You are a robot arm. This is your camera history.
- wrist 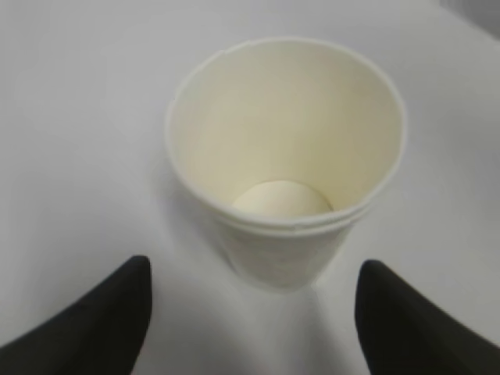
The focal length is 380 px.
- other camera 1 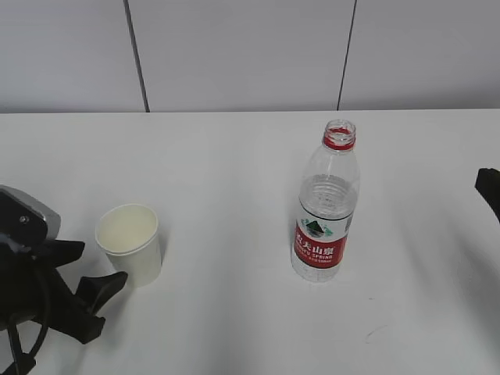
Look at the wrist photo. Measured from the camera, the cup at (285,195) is 20.0 cm away.
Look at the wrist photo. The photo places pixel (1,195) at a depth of 20.5 cm.
